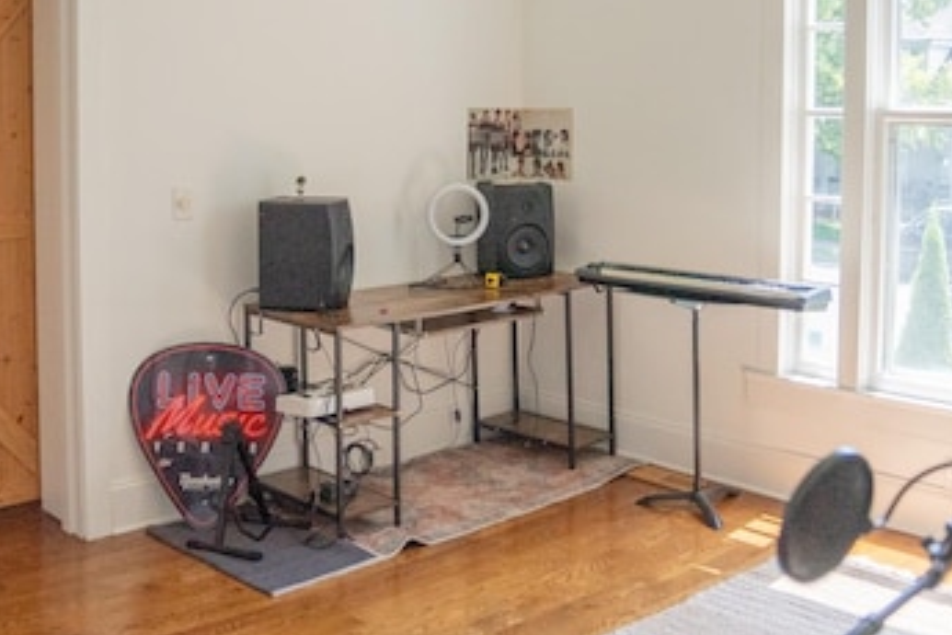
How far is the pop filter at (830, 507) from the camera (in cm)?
121.4
